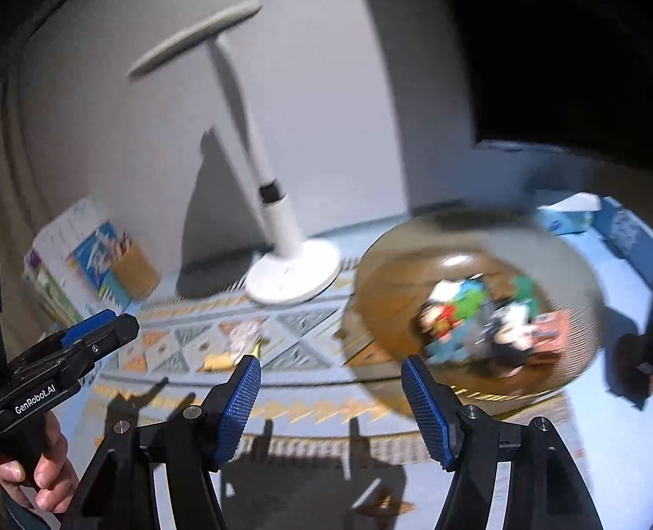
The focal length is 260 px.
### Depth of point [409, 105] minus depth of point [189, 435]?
The depth gap between point [189, 435] and the farther point [409, 105] is 10.9in.

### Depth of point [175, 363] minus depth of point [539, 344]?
The depth gap between point [539, 344] and the farther point [175, 363] is 5.9in.

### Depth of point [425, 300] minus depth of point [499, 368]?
The depth gap between point [499, 368] and the farther point [425, 300] is 4.8in.

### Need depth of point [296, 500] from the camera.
As far as I can tell, point [296, 500] is 5.8in from the camera.

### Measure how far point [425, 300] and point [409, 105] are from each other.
The Euclidean distance from point [425, 300] to point [409, 105] measures 11.7in.

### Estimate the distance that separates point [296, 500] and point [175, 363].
The vector from point [296, 500] to point [175, 363] has a length of 10.5in.

